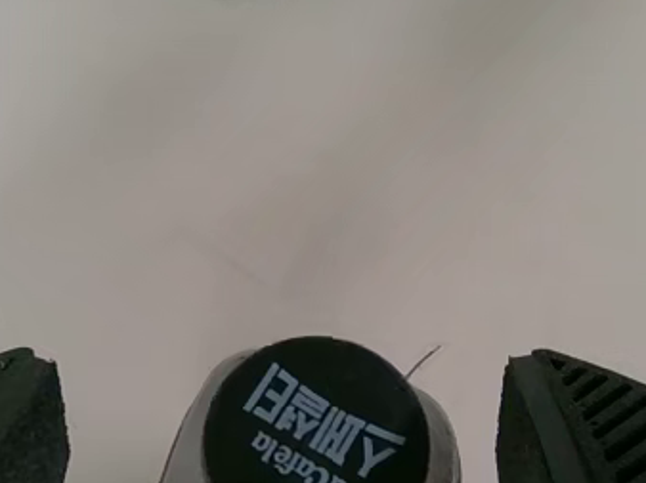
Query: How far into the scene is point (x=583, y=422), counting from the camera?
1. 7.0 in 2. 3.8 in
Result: 2
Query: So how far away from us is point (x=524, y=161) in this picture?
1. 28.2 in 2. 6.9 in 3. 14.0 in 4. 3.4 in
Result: 3
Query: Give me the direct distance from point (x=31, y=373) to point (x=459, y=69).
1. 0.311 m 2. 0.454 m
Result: 1
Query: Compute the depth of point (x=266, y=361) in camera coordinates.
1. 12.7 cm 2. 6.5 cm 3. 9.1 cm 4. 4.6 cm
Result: 1
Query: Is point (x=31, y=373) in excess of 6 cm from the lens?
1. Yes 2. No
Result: 1
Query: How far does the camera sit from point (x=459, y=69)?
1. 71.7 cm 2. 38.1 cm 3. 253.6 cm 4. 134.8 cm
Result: 2
